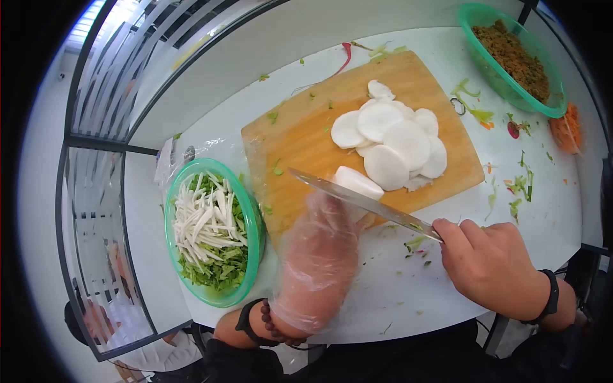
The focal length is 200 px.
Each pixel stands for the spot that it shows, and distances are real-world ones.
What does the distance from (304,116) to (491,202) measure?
298 mm

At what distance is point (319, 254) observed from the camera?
17.4cm

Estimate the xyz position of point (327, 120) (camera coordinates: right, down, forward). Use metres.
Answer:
(0.014, -0.112, 0.251)

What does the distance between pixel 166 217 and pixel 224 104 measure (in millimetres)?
257

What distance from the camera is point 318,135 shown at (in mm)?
257

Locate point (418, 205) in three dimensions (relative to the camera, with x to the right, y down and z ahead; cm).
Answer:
(12.1, 0.3, 21.5)

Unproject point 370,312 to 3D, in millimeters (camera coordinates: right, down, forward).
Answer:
(78, 161, 247)

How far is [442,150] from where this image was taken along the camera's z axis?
198 mm

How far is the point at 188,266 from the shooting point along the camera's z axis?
0.263 metres

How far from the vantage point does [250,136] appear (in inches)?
11.62

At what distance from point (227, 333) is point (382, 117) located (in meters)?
0.364

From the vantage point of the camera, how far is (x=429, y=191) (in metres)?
0.211

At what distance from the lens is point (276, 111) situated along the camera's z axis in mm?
279

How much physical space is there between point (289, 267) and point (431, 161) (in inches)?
7.65

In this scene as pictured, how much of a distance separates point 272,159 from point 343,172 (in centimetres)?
12.5

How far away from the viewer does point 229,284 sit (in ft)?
0.889

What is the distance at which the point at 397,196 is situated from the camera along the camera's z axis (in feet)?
0.724
